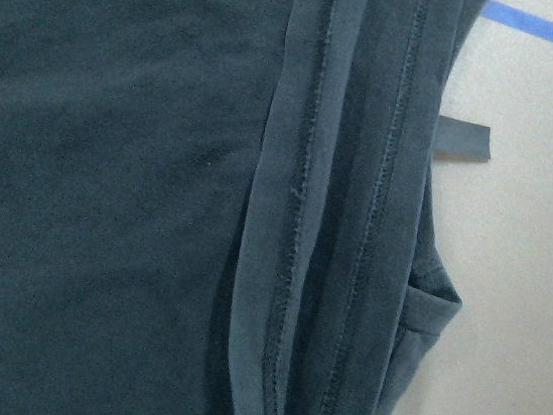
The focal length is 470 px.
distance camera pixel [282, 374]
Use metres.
approximately 0.185 m
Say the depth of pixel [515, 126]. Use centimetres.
approximately 21.8 cm
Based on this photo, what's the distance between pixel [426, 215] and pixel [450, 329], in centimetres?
approximately 5.2 cm
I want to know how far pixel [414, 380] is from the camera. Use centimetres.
approximately 19.8 cm
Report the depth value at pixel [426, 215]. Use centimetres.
approximately 20.1 cm
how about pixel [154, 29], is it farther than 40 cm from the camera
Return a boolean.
false
